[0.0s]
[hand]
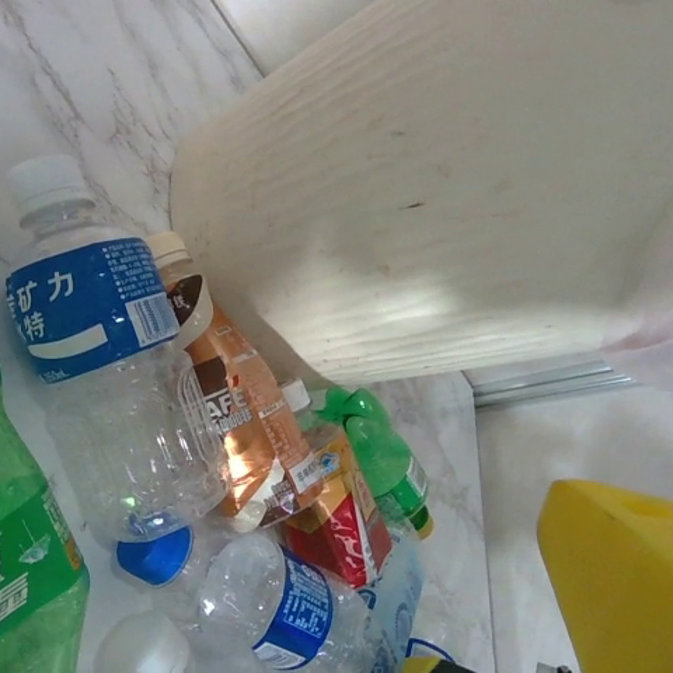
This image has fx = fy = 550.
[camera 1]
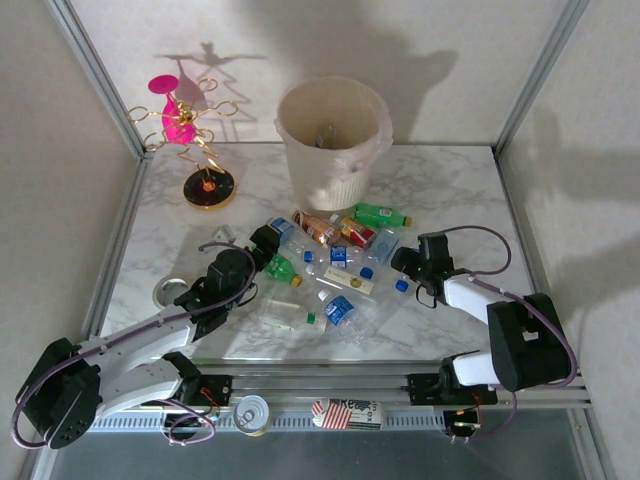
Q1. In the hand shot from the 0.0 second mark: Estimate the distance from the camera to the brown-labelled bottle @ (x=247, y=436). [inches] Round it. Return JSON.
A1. {"result_in": 11}

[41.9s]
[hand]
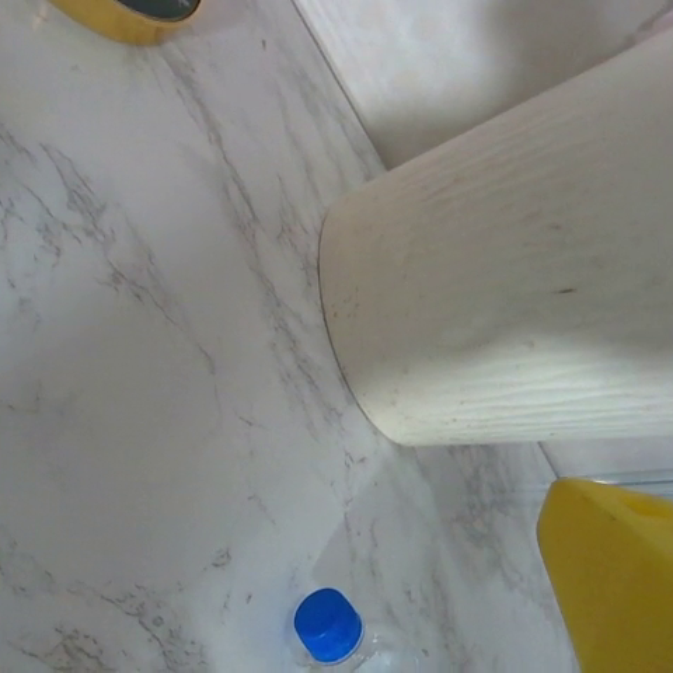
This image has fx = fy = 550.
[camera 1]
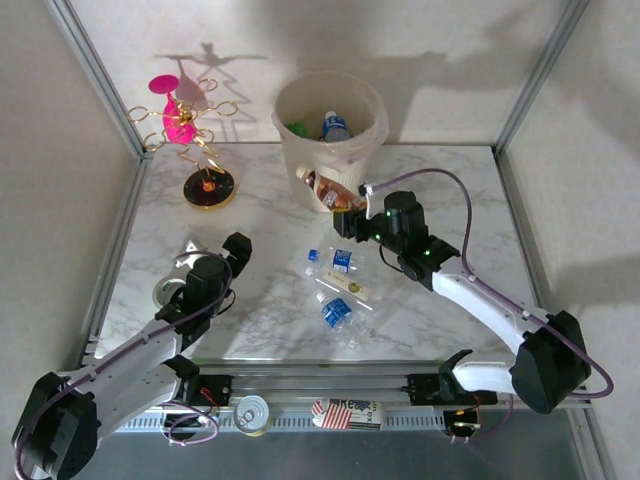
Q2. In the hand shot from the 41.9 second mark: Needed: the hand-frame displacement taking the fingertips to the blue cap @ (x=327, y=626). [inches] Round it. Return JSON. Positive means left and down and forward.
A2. {"left_in": -1, "down_in": 7, "forward_in": 4}

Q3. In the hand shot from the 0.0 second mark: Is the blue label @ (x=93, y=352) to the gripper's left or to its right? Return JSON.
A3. {"result": "left"}

